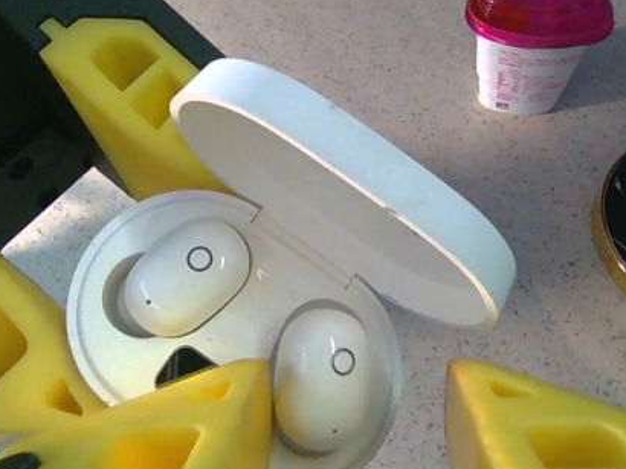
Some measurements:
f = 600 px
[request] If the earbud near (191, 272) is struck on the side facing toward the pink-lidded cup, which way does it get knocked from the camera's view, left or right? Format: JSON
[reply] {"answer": "left"}
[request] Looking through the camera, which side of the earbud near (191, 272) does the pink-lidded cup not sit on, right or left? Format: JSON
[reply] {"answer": "left"}
